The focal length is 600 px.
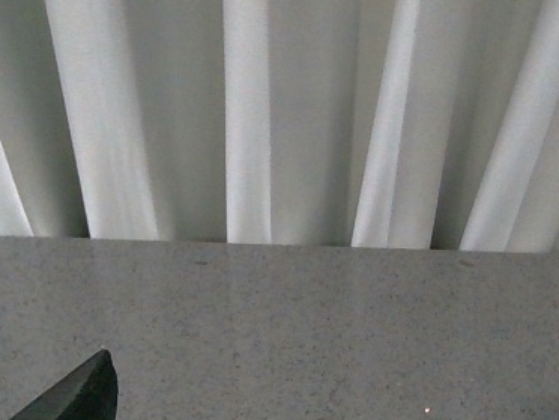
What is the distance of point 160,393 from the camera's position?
0.461 meters

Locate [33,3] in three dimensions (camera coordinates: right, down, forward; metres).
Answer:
(-0.223, -0.187, 0.564)

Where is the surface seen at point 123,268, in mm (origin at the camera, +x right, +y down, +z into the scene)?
(-158, 60, 616)

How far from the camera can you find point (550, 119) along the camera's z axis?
0.554 metres

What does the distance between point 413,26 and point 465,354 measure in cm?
27.7

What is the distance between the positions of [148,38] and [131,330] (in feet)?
0.859

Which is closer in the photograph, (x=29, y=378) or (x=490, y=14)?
(x=29, y=378)

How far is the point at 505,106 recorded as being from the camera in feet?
1.863

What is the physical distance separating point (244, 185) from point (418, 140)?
0.581ft

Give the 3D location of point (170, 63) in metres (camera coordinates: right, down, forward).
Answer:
(-0.102, -0.137, 0.581)

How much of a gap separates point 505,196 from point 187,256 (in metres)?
0.333

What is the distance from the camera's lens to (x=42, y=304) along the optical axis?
1.849ft

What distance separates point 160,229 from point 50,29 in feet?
0.727

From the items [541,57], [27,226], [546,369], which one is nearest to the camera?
[546,369]

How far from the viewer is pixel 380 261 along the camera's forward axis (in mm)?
622

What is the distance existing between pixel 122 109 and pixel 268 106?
13.7 cm

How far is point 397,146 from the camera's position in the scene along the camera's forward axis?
1.869ft

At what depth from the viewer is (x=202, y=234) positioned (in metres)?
0.682

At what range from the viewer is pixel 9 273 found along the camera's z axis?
61.1 centimetres

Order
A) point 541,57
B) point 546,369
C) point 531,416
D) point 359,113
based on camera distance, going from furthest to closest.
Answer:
point 359,113, point 541,57, point 546,369, point 531,416

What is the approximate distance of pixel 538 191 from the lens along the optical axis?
602 mm

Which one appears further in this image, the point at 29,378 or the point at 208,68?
the point at 208,68
